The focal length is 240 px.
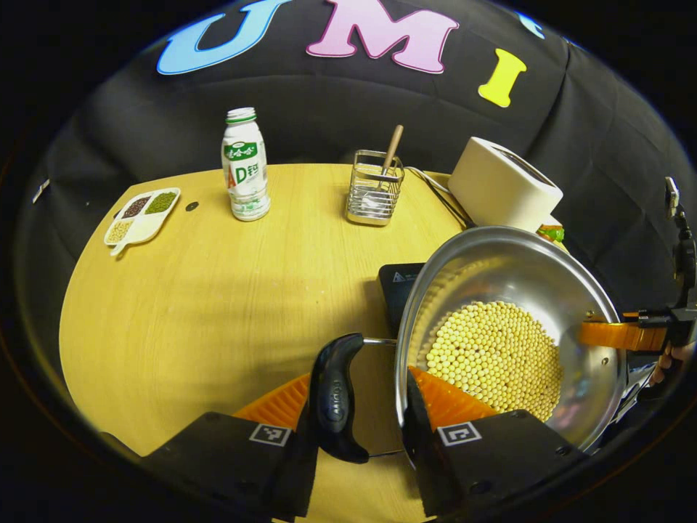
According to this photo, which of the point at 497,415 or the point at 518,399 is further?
the point at 518,399

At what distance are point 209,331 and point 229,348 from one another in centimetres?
3.5

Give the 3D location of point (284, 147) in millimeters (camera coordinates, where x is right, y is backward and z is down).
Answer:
(-166, -508, -325)

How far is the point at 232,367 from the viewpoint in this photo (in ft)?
0.66

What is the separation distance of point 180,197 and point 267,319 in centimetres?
38.2

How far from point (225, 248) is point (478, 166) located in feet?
1.55

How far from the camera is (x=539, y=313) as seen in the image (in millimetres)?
209

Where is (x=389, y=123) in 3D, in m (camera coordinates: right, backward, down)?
(0.099, -0.492, -0.401)

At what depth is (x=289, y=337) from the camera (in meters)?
0.24

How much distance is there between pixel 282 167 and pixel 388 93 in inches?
13.10

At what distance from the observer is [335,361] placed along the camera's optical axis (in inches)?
4.38

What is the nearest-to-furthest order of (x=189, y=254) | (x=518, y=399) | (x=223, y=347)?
(x=518, y=399)
(x=223, y=347)
(x=189, y=254)

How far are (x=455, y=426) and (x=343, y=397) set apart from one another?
54 millimetres

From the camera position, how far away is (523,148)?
577mm

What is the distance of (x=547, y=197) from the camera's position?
0.843 feet

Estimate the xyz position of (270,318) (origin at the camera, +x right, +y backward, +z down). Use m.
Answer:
(-0.090, -0.250, 0.074)

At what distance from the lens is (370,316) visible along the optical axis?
0.27 metres

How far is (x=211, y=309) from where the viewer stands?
0.25 meters

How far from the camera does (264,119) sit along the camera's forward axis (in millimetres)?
432

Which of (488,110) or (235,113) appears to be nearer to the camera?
(235,113)

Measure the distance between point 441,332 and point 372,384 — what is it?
3.70 inches

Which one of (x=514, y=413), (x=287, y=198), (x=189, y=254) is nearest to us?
(x=514, y=413)
